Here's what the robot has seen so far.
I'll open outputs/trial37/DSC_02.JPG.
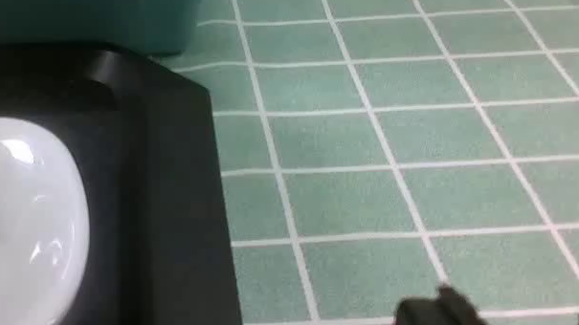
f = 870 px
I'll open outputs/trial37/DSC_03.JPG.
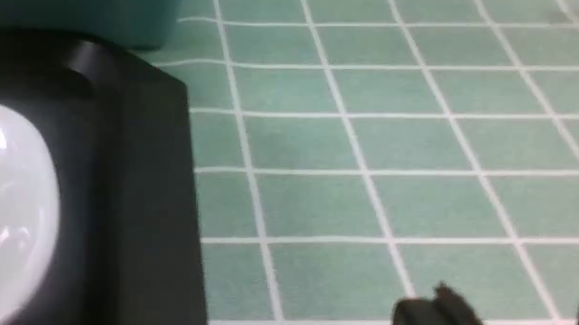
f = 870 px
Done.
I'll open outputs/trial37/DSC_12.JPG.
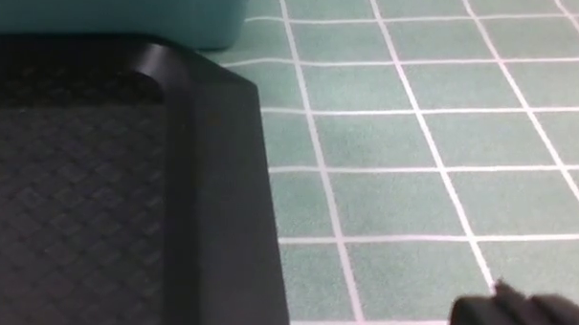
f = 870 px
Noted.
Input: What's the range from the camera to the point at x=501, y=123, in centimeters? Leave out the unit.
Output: 39
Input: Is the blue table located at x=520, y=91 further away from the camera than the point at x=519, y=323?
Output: yep
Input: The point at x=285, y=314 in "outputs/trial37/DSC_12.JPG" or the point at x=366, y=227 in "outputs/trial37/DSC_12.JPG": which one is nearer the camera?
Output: point at x=285, y=314 in "outputs/trial37/DSC_12.JPG"
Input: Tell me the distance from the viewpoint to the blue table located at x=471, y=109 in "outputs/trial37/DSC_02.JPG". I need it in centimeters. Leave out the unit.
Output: 40
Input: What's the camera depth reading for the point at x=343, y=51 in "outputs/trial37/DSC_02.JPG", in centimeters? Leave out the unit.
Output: 43
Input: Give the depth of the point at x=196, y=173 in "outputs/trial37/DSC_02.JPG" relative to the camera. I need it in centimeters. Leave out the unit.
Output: 31
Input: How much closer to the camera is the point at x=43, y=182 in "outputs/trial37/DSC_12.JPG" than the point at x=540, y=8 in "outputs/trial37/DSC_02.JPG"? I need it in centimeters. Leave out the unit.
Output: 14
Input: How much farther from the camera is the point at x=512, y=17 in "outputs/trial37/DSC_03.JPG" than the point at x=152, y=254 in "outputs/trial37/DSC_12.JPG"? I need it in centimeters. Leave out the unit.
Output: 18
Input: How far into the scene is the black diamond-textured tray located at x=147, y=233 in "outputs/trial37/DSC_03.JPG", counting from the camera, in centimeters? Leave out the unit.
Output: 28
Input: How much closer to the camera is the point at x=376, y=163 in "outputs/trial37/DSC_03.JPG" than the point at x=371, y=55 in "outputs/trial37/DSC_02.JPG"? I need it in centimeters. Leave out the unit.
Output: 6
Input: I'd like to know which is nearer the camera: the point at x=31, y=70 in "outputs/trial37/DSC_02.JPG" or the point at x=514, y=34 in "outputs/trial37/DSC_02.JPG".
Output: point at x=31, y=70 in "outputs/trial37/DSC_02.JPG"
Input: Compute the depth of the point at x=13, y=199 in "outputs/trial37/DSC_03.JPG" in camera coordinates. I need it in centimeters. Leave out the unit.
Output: 29
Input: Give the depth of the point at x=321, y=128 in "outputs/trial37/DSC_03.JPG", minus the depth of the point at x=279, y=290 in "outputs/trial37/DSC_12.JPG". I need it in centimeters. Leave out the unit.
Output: 11
